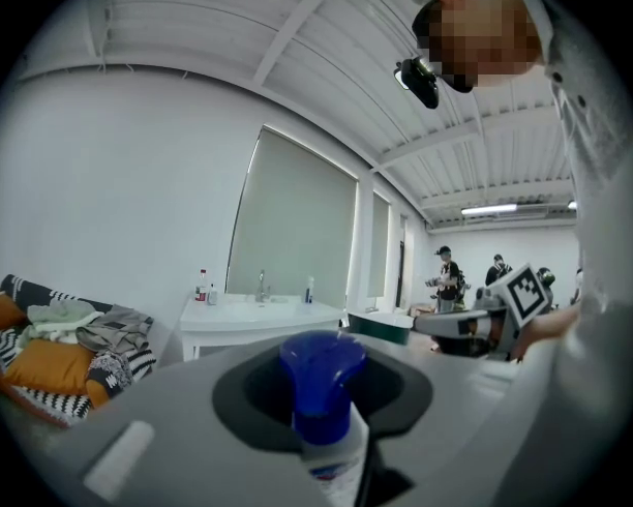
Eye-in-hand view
Comparing how far the spot at pixel <343, 261> and the spot at pixel <417, 222> are from the camera, the farther is the spot at pixel <417, 222>.
The spot at pixel <203, 140> lies at roughly 0.93 m from the camera.
The straight-line distance between the spot at pixel <203, 140> and the spot at pixel <358, 152> is 1.83 m.
